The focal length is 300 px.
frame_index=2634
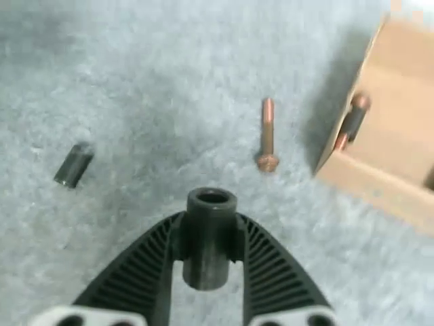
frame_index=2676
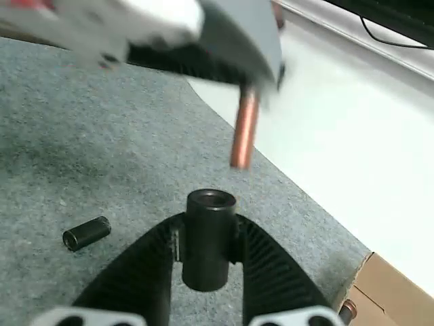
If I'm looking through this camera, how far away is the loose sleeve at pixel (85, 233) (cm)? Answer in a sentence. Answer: From the lens, the loose sleeve at pixel (85, 233) is about 25 cm away.
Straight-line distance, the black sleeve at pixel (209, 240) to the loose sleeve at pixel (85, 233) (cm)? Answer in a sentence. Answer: The black sleeve at pixel (209, 240) and the loose sleeve at pixel (85, 233) sit about 17 cm from each other.
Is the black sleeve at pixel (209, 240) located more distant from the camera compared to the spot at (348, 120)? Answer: No
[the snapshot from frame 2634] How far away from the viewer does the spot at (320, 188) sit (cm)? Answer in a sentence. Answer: The distance from the camera to the spot at (320, 188) is 26 cm.
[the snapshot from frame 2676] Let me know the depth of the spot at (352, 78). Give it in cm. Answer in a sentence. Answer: The spot at (352, 78) appears at a camera distance of 46 cm.
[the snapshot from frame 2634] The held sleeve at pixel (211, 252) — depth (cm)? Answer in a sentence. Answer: Along the camera's viewing axis, the held sleeve at pixel (211, 252) is 11 cm out.
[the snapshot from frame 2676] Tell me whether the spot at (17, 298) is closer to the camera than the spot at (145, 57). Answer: No
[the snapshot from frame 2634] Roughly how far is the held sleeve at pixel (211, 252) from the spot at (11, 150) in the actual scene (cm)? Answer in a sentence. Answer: The distance from the held sleeve at pixel (211, 252) to the spot at (11, 150) is 25 cm.
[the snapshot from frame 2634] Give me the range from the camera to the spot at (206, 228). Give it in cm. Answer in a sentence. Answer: From where the picture was taken, the spot at (206, 228) is about 11 cm away.
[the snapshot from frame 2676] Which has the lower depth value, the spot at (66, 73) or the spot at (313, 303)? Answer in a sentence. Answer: From the camera's viewpoint, the closer of the spot at (66, 73) and the spot at (313, 303) is the spot at (313, 303).
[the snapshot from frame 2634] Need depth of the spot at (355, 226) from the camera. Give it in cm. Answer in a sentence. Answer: From where the picture was taken, the spot at (355, 226) is about 25 cm away.
